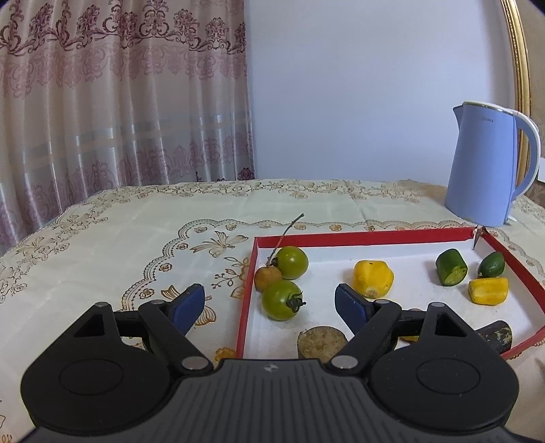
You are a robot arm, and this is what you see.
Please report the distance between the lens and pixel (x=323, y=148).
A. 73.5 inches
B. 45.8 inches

B.

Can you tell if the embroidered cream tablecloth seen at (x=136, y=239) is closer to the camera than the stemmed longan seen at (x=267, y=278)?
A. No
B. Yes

A.

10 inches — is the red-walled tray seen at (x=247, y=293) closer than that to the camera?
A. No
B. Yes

B.

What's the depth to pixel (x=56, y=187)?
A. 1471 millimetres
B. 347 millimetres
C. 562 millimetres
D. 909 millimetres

C.

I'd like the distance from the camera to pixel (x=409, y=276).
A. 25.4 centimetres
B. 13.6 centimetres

A.

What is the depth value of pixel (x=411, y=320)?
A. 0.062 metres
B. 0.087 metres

B.

